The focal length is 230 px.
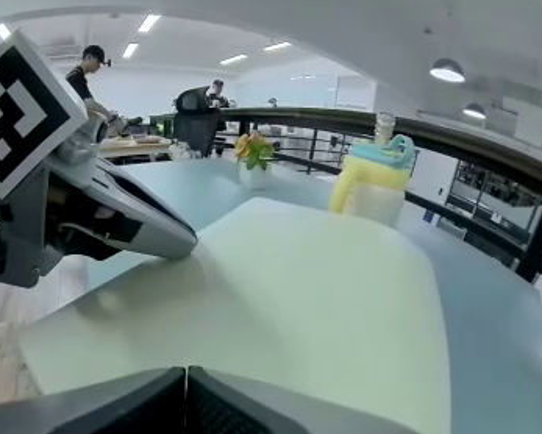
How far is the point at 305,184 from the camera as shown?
77.3 centimetres

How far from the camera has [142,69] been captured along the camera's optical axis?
4411mm

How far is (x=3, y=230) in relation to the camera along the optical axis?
0.08 meters

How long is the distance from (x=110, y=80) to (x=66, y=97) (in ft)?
19.78

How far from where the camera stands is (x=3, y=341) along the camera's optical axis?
0.52 metres

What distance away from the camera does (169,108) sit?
4.90 meters

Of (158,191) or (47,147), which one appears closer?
(47,147)

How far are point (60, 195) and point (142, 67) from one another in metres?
6.04

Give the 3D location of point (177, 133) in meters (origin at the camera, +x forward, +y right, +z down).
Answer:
(1.475, -0.592, -0.579)

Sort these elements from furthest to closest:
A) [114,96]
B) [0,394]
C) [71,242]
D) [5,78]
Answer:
[114,96] → [0,394] → [71,242] → [5,78]

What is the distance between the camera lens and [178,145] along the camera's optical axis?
52.30 inches

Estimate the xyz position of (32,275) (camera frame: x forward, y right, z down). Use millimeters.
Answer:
(106, -165, 37)

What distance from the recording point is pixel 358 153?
0.39 metres

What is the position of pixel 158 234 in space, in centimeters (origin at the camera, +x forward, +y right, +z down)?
(14.9, -7.6, 1.1)

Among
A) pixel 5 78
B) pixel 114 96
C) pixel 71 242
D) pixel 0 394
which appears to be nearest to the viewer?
pixel 5 78

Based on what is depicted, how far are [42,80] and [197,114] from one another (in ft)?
5.06

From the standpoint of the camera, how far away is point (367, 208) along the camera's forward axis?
379 millimetres

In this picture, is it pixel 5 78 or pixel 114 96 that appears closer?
pixel 5 78

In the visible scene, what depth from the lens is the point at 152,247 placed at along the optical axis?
0.15 metres

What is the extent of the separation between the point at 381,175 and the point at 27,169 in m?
0.41

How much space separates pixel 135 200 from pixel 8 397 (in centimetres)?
107.5

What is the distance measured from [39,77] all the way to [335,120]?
3.274 ft

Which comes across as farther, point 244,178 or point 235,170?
point 235,170
